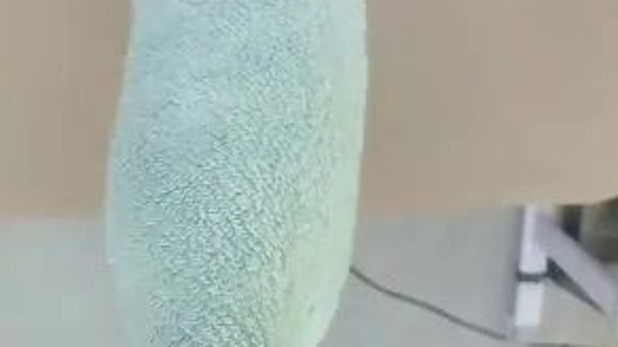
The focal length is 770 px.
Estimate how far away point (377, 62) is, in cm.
52.1
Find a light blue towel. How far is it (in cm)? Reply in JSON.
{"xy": [235, 138], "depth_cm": 12.6}
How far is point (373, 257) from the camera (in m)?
1.50
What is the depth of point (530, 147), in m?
0.53
